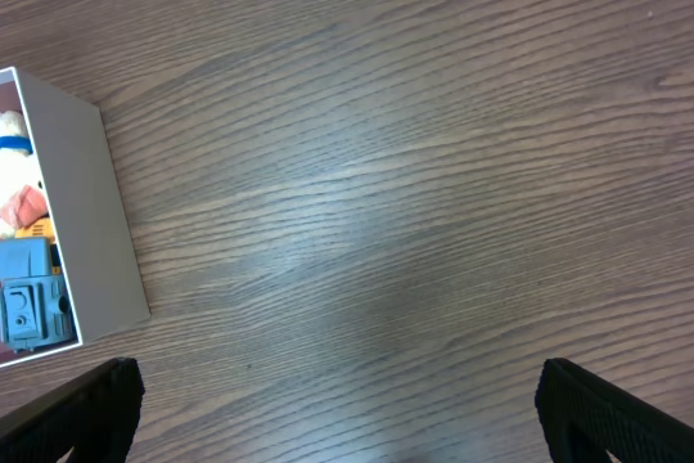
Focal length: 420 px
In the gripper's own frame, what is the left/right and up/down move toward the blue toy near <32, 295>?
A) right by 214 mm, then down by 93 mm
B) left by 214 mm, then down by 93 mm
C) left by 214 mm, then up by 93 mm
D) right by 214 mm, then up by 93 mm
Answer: B
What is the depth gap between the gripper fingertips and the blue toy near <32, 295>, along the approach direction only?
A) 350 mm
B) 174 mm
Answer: B
